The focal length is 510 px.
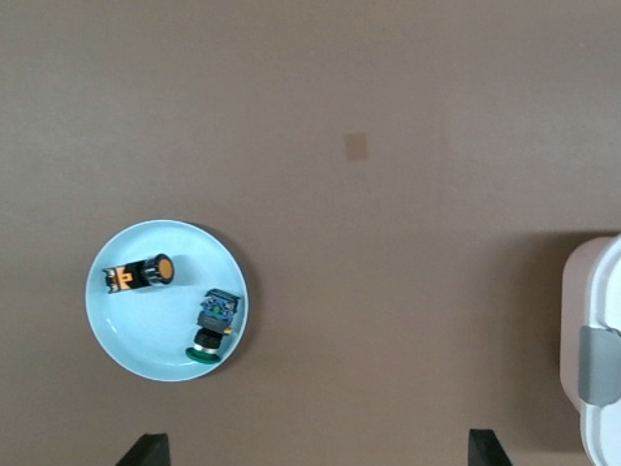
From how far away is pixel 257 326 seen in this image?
59.0 cm

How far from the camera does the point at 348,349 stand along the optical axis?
22.75 inches

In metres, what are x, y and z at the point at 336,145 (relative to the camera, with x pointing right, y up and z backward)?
(0.030, 0.097, -0.563)

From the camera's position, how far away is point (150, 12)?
1.901 ft

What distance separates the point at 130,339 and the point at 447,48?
0.49 meters

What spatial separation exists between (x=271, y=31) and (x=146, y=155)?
0.20 meters

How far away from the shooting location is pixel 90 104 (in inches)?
23.46

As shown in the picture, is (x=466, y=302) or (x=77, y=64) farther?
(x=77, y=64)

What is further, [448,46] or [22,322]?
[22,322]

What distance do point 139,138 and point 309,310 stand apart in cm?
27.3

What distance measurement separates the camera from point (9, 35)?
1.974ft

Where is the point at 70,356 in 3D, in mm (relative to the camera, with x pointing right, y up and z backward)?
(-285, -148, -622)

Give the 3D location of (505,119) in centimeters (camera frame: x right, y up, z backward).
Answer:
(21.3, 12.4, -53.8)

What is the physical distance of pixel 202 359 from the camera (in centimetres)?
56.4

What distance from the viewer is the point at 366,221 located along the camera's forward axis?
56.5 cm

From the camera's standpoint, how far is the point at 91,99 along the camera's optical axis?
0.59 meters

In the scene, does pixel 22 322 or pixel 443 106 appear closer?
pixel 443 106

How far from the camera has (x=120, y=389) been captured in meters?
0.62

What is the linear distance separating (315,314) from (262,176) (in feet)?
0.55

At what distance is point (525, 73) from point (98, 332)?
1.840ft

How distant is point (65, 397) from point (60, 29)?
428mm
